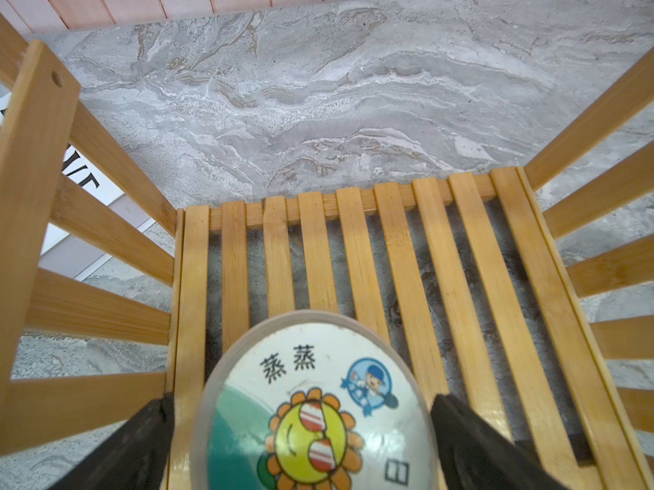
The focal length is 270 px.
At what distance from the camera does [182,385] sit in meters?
0.168

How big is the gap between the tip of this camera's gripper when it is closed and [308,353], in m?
0.016

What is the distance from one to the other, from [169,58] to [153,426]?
35.4cm

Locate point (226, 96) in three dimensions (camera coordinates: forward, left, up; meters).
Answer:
(0.279, 0.105, 0.144)

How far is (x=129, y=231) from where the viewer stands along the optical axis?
0.149 meters

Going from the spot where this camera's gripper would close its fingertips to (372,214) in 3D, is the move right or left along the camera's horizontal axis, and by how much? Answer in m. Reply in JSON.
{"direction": "right", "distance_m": 0.044}

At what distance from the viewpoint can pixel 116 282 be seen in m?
0.209

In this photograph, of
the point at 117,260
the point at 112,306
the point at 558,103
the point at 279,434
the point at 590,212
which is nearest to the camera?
the point at 279,434

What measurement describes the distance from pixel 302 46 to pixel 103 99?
221 mm

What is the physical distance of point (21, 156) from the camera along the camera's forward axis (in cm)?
8.7

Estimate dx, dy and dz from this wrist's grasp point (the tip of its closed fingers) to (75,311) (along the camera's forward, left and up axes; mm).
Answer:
(12, 97, 26)

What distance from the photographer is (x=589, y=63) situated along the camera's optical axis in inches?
11.82

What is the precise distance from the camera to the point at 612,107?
0.165 m

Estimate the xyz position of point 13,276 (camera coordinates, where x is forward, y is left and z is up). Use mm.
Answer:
(81, 104, -10)

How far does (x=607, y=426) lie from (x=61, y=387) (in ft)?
0.915

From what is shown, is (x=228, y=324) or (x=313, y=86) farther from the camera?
(x=313, y=86)

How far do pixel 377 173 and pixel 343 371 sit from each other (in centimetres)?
18.8

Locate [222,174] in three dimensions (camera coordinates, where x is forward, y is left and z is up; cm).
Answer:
(24.7, 9.7, 6.0)

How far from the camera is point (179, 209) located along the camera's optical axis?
21.2 cm

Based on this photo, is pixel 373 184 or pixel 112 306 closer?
pixel 112 306

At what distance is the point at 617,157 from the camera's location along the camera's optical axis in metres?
0.263

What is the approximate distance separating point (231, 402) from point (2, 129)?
0.117m

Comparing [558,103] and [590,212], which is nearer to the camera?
[590,212]

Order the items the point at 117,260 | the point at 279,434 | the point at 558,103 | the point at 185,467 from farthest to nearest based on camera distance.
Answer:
the point at 558,103 → the point at 117,260 → the point at 185,467 → the point at 279,434

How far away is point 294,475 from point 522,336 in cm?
17.0

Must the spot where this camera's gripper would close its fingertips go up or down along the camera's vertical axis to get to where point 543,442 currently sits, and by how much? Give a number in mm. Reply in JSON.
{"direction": "down", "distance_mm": 54}

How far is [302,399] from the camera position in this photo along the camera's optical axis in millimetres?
91
